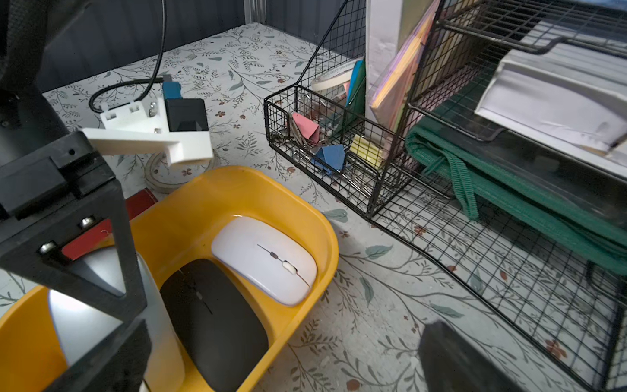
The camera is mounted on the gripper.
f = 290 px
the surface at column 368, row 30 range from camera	30 centimetres
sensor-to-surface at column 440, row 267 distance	31 centimetres
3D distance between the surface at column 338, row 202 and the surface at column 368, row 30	18 centimetres
